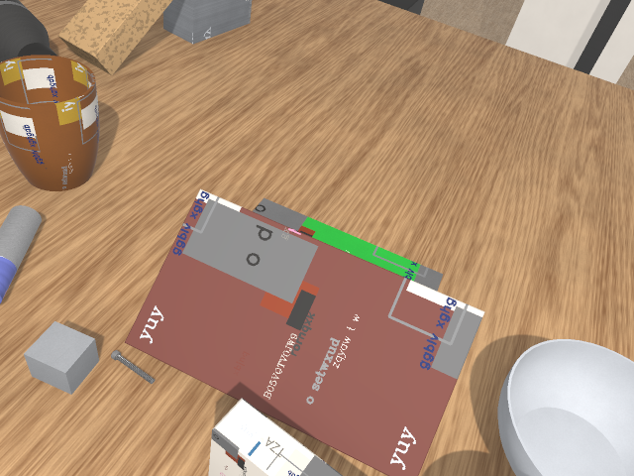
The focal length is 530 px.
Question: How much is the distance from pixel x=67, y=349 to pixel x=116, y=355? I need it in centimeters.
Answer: 2.7

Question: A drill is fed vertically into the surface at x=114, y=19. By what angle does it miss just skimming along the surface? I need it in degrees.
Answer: 56

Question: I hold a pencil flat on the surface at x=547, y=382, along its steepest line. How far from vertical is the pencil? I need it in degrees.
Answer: 39

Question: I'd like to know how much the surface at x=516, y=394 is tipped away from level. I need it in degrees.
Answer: 52

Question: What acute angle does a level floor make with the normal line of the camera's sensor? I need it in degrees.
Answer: 43

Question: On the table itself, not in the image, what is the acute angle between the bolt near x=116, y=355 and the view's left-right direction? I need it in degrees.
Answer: 31

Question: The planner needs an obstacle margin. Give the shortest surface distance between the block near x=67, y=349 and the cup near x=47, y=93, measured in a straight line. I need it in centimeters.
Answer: 12.0

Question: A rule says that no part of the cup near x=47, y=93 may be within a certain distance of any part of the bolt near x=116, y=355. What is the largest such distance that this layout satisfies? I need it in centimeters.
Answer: 13.7

